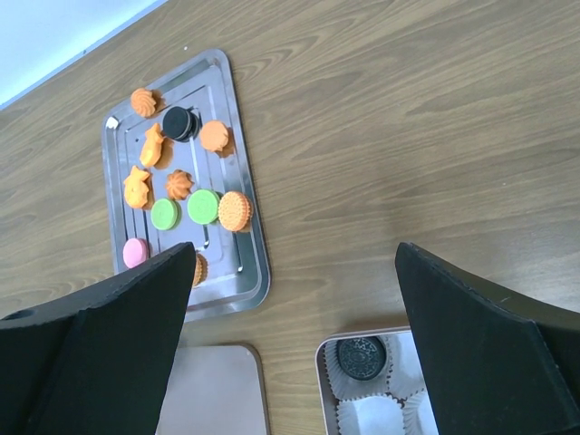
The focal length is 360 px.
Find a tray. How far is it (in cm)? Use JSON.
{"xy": [200, 85], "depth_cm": 49.0}
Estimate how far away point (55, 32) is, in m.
0.60
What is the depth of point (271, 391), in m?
0.40
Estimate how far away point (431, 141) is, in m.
0.34
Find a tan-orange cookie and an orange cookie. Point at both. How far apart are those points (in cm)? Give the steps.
Tan-orange cookie: pixel (234, 212), depth ≈ 41.9 cm
Orange cookie: pixel (214, 135), depth ≈ 44.9 cm
Offset across the image ≈ 10.3 cm
Depth offset = 44.9 − 41.9 = 3.0 cm
Distance = √(offset across the image² + depth offset²) = √(10.3² + 3.0²) = 10.7 cm
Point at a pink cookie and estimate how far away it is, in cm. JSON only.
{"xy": [136, 246], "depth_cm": 50.5}
